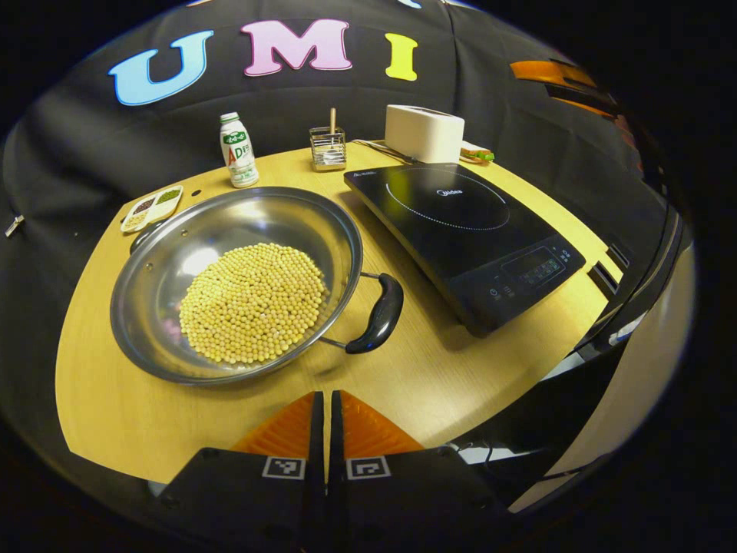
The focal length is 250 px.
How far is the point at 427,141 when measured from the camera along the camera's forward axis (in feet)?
1.589

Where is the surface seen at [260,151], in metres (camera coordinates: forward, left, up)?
(0.661, 0.337, 0.479)

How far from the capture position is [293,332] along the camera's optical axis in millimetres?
230

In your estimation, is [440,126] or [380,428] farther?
[440,126]

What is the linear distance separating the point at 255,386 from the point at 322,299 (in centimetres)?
12.4

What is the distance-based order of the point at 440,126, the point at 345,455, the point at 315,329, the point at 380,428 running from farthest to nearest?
1. the point at 440,126
2. the point at 315,329
3. the point at 380,428
4. the point at 345,455

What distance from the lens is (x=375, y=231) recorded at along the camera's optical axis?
36.5 centimetres

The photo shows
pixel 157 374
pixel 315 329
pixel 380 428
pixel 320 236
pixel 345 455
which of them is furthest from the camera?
pixel 320 236

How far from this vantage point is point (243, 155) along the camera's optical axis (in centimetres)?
40.6

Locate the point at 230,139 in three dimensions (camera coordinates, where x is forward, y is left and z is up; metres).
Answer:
(0.362, 0.259, 0.319)

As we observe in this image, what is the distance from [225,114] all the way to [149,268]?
64.7 cm

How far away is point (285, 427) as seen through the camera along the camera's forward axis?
0.090m

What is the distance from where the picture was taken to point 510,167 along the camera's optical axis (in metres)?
0.961

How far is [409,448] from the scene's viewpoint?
78 millimetres

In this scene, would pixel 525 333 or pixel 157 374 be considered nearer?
pixel 157 374

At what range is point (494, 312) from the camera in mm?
215

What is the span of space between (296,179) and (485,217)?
15.78 inches

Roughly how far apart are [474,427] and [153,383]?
33.9 centimetres

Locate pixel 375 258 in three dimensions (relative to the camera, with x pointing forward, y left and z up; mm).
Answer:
(324, -9, 27)

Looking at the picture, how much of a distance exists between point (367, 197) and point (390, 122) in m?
0.435

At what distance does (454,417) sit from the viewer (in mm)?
186

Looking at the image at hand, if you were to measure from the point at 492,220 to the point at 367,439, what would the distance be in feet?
1.102

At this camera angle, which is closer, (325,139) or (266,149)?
(325,139)
